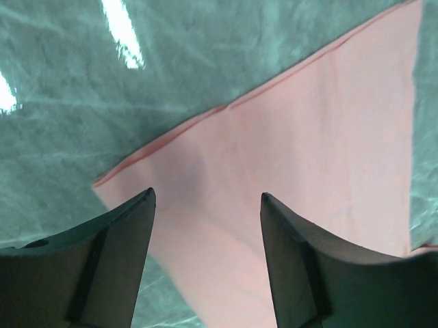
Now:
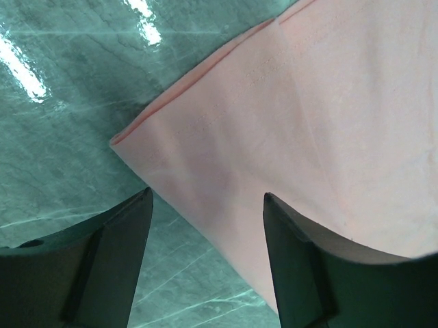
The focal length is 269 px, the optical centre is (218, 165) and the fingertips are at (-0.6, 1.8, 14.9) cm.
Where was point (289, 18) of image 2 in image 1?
[238, 105]
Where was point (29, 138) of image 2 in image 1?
[25, 175]
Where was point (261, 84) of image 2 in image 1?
[214, 150]
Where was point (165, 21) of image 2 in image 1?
[145, 100]
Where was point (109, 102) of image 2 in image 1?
[94, 153]
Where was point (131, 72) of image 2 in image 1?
[116, 133]
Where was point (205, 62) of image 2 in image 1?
[173, 131]
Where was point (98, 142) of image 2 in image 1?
[80, 182]
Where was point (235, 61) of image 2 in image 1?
[195, 132]
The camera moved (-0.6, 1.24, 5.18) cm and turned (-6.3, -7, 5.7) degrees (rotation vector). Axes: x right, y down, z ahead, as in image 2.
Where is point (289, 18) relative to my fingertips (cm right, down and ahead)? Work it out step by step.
In image 1: (238, 105)
Lens distortion: small
With the camera's turn undone = (238, 105) rotated by (6.3, 7, -5.7) degrees = (265, 68)
Disparity in y = 68 − 18 = 50 px
Pixels from centre = 68 − 165 = -97 px
Depth = (focal length × move down − pixels from centre × move ahead) ÷ disparity = (269 × 1.24 − (-97) × 5.18) ÷ 50 = (333.56 − (-502.46)) ÷ 50 = 836.02 ÷ 50 = 16.7 cm
Right of the camera ≈ 4.5 cm
Down from the camera ≈ -9.3 cm
Offset = (right, down, depth) − fingertips = (4.5, -9.3, 16.7) − (-0.6, 1.8, 14.9) = (5.1, -11.1, 1.8) cm
Is that point where the fingertips would close? no
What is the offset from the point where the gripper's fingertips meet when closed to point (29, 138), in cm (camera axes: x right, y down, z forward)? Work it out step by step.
In image 1: (25, 175)
Lens distortion: small
With the camera's turn undone = (25, 175) rotated by (6.3, 7, -5.7) degrees = (72, 162)
Disparity in x = 72 − 29 = 43 px
Pixels from centre = 72 − 218 = -146 px
Depth = (focal length × move right − pixels from centre × move ahead) ÷ disparity = (269 × (-0.6) − (-146) × 5.18) ÷ 43 = (-161.4 − (-756.28)) ÷ 43 = 594.88 ÷ 43 = 13.8 cm
Right of the camera = (x − centre x) × depth ÷ focal length = (29 − 218) × 13.8 ÷ 269 = -9.7 cm
Down from the camera = (y − centre y) × depth ÷ focal length = (138 − 165) × 13.8 ÷ 269 = -1.4 cm
Offset = (right, down, depth) − fingertips = (-9.7, -1.4, 13.8) − (-0.6, 1.8, 14.9) = (-9.1, -3.2, -1.1) cm
Is that point where the fingertips would close? no
